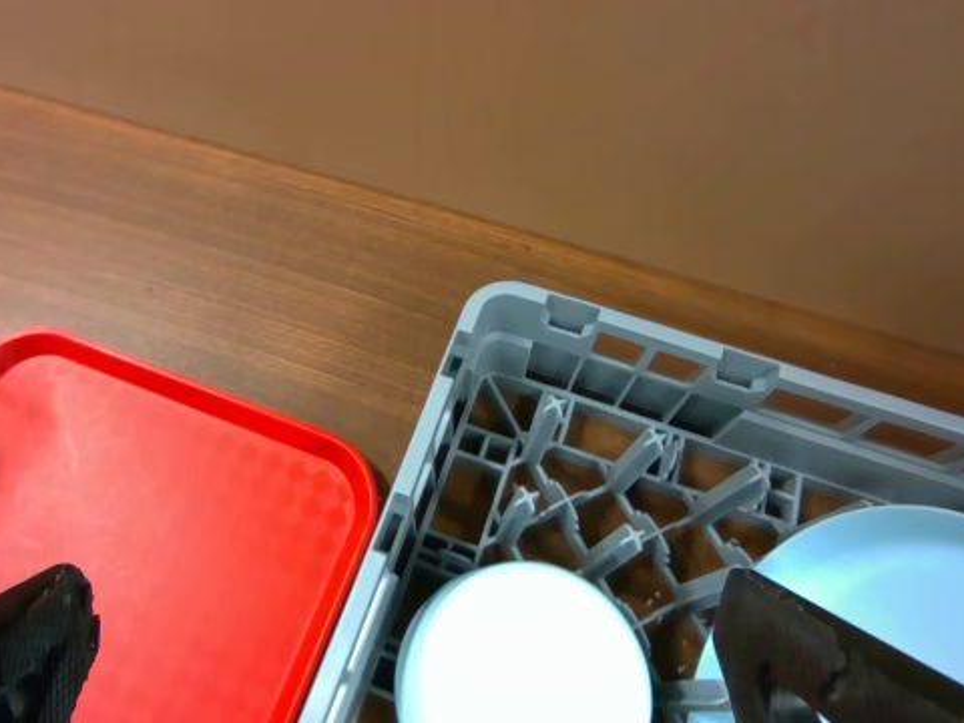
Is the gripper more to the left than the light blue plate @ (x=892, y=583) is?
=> yes
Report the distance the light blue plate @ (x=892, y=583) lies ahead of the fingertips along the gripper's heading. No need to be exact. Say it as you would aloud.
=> fourteen centimetres
